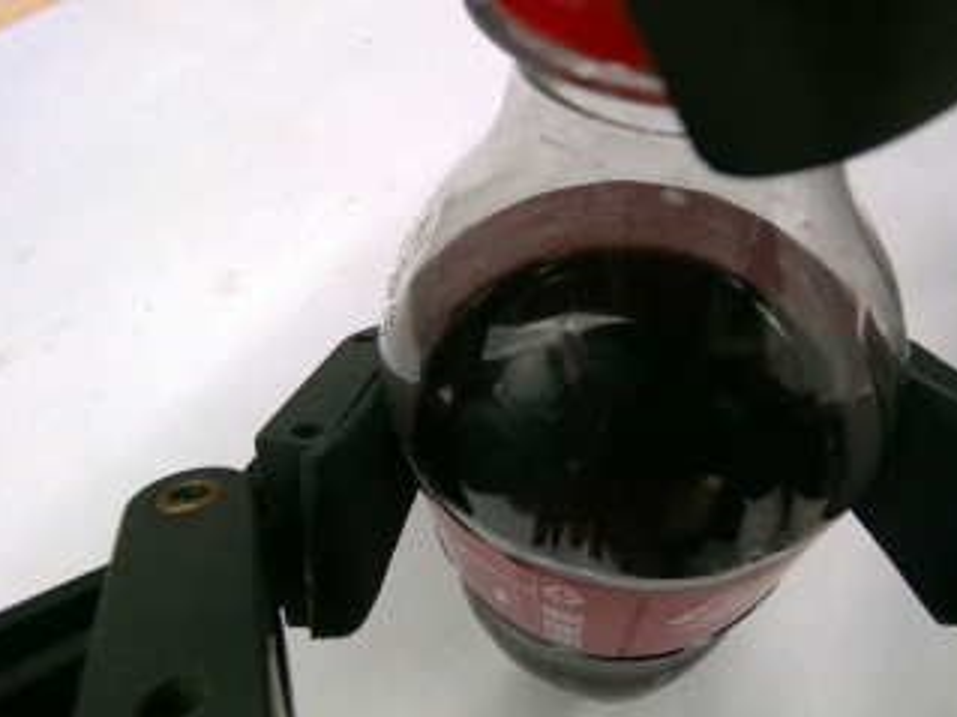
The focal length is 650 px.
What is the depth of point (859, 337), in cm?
7.6
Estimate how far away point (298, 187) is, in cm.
27.3
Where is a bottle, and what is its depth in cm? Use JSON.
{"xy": [643, 343], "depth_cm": 6.7}
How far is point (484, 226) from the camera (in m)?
0.072
